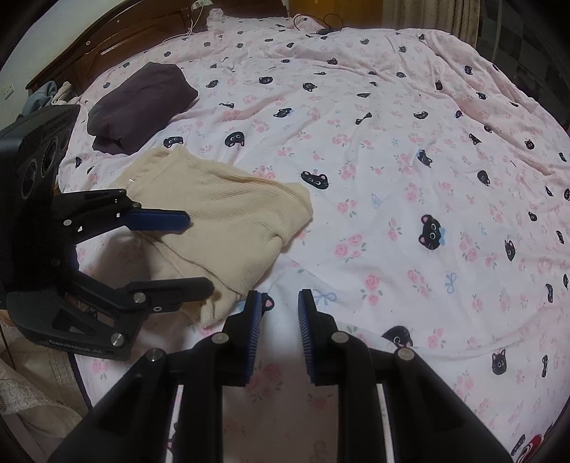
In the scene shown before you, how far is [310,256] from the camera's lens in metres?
0.178

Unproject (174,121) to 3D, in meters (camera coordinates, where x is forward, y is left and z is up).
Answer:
(0.331, 0.194, 0.219)

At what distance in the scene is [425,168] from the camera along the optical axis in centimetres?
22.4

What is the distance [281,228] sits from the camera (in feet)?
0.560

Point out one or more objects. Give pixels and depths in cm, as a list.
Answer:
- bedsheet (392,178): 22.0 cm

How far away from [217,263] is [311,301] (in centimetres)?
7.7

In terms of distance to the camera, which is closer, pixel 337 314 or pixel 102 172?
pixel 337 314

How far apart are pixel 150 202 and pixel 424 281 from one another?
273mm

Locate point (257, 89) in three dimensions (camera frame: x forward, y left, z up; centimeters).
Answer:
(37.5, 4.4, 31.1)

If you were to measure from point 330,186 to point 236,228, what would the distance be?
0.113 metres

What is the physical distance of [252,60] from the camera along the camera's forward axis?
1.788ft

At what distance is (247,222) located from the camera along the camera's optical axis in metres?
0.178

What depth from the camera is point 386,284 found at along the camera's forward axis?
0.158 metres

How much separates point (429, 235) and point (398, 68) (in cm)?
58.2

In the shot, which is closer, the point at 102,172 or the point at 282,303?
the point at 282,303

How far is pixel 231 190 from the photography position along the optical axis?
0.646 feet

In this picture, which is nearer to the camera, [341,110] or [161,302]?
[161,302]

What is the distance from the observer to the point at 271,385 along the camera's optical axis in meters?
0.123
